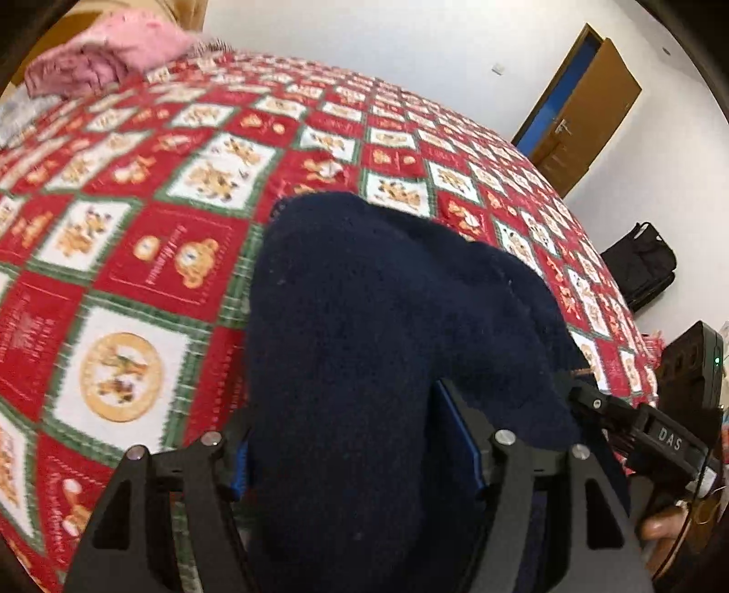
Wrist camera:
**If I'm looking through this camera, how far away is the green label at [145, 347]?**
Not in view

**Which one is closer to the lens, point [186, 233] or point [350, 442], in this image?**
Point [350, 442]

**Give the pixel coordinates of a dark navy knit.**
[364, 347]

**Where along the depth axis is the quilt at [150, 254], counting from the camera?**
14.6 cm

